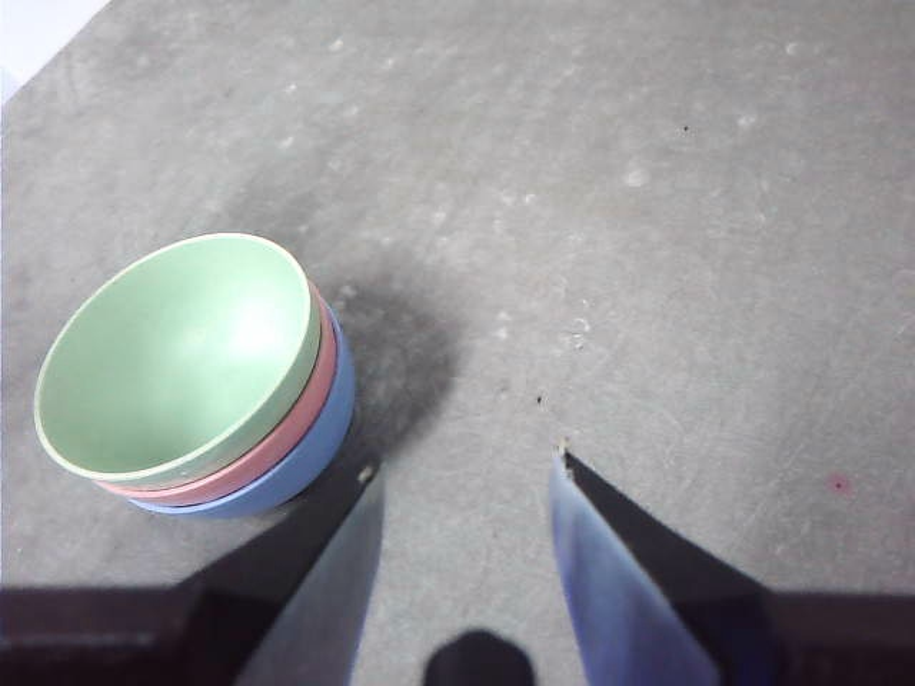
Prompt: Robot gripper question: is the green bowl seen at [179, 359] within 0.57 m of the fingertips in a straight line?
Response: Yes

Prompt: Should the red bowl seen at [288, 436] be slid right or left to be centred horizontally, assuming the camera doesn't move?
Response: right

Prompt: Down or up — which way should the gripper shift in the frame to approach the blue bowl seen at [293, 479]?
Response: down

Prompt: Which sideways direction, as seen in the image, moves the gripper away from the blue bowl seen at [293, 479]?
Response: right

